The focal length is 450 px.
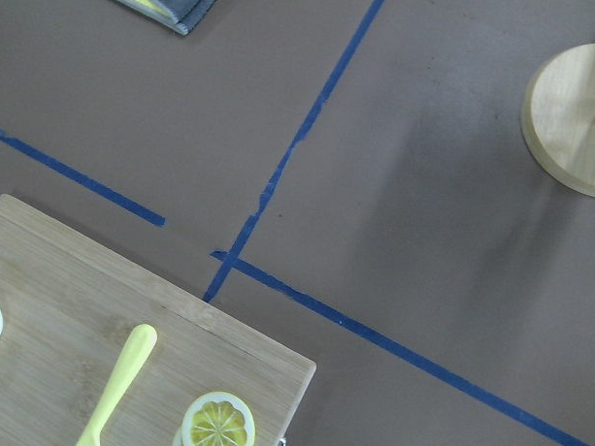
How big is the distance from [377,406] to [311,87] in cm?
29.7

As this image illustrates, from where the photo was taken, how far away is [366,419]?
0.370 m

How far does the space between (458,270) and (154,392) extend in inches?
10.90

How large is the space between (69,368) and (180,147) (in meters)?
0.218

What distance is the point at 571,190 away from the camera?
40.0cm

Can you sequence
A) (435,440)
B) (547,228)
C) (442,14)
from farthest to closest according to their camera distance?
(442,14), (547,228), (435,440)

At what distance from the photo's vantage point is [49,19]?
0.476 metres

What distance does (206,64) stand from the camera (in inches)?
17.80

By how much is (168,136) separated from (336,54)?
184mm

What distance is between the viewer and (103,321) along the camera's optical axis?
0.388 m

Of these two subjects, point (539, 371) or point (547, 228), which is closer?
point (539, 371)

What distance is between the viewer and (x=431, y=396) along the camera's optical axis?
0.370 metres

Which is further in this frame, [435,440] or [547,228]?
[547,228]

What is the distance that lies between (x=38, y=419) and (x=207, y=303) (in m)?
0.166

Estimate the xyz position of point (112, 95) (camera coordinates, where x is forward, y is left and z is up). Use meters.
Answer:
(0.451, 0.186, 0.128)

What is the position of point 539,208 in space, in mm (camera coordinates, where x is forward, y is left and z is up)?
(398, -216, 13)

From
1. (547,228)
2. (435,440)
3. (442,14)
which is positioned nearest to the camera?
(435,440)

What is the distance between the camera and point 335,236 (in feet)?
1.329

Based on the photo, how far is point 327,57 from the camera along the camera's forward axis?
445mm

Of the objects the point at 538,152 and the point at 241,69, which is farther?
the point at 241,69

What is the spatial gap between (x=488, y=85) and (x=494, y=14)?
0.260 ft

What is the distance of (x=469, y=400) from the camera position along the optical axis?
1.205ft

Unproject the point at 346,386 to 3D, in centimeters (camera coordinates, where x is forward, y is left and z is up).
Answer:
(37.6, -4.1, -13.7)
